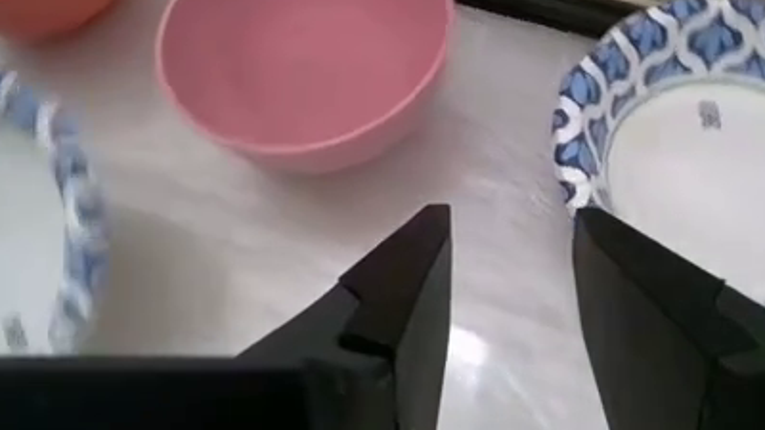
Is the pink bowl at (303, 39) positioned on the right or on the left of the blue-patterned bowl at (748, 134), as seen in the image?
Left
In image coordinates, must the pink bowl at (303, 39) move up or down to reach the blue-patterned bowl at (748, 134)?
Down
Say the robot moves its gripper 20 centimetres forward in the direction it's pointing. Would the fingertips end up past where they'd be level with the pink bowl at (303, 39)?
No
